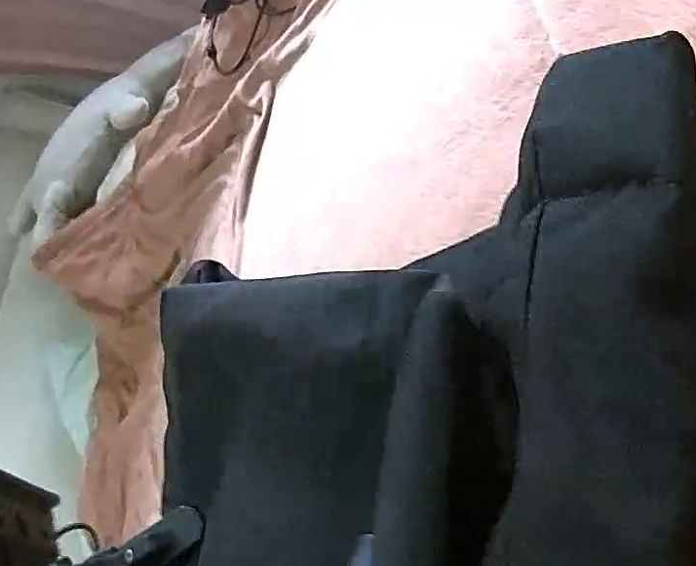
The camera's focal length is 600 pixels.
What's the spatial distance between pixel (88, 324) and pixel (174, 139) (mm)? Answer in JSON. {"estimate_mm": 734}
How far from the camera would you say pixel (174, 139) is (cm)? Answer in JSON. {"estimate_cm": 82.6}
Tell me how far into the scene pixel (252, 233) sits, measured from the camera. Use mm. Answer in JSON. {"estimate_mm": 429}
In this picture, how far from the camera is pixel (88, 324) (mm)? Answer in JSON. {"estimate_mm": 1380}
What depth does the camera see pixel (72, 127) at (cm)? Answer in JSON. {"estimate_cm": 120.6}
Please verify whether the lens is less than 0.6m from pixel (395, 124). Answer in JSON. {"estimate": true}
